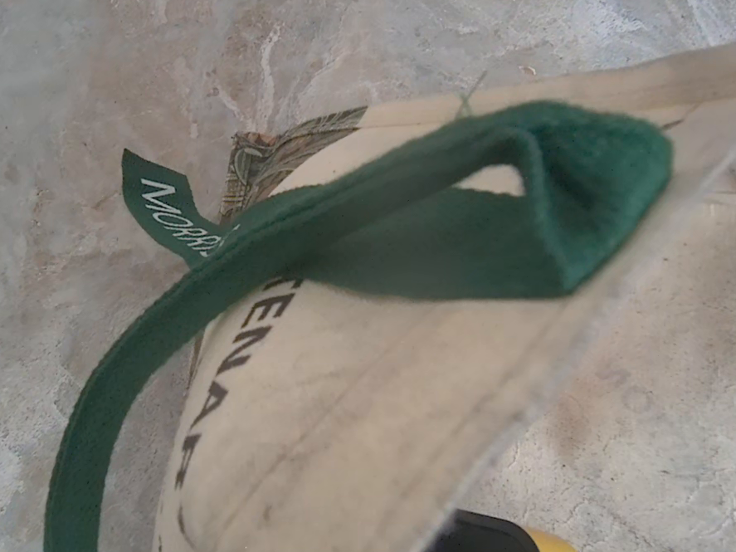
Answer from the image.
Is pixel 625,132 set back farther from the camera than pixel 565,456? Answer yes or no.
No.

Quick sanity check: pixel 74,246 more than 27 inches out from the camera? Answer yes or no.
No.

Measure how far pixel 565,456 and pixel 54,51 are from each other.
15.9 inches.

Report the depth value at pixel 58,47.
13.6 inches.

